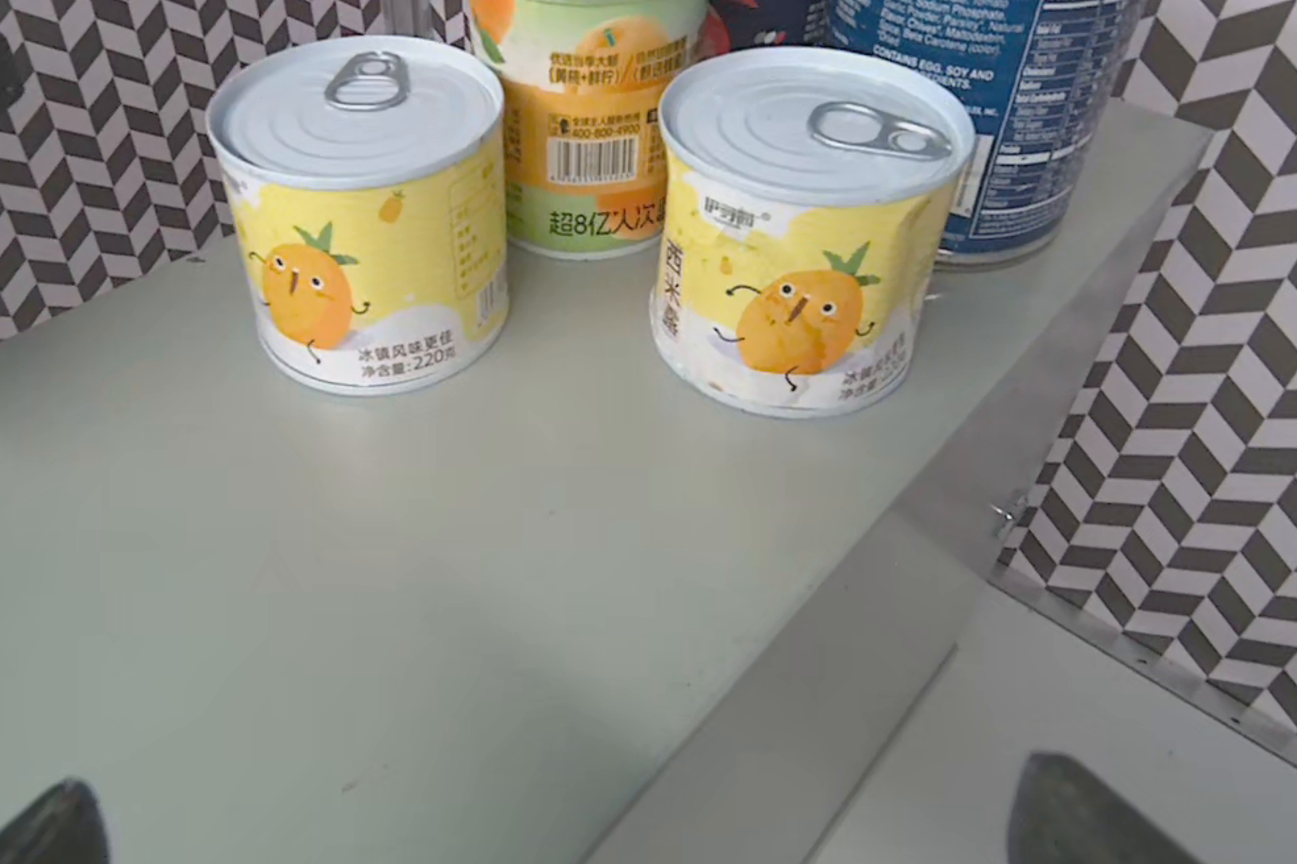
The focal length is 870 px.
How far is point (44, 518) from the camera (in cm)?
21.1
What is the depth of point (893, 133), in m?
0.22
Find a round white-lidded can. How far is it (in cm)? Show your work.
Pixel: (820, 146)
Endpoints: (803, 416), (820, 49)
Span in pixels = sqrt((820 - 803)^2 + (416 - 49)^2) = 367 px
Actual span: about 9.5 cm
Depth = focal length * actual span / span in pixels = 870 * 9.5 / 367 = 22.5 cm
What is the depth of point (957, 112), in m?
0.22
